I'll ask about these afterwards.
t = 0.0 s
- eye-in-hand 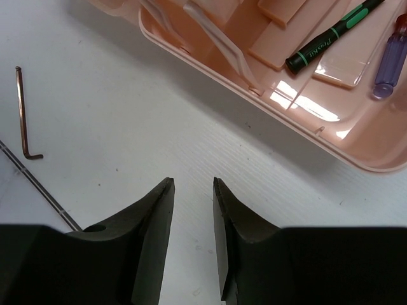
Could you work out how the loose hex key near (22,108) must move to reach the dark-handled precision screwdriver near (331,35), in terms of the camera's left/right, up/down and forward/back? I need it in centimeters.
39.6 right, 4.0 up, 14.3 back
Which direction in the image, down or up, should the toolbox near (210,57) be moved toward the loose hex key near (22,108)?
down
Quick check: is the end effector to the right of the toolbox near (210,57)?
no
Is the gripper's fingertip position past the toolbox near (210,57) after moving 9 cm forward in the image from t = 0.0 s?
no
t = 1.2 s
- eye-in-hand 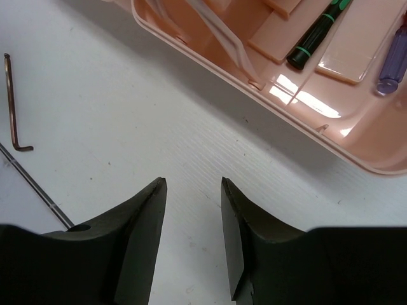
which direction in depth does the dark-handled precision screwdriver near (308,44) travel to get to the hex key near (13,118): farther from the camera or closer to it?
farther
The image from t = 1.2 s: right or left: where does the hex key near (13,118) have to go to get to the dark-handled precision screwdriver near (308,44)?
right
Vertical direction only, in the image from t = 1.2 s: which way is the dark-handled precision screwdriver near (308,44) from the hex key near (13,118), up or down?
up
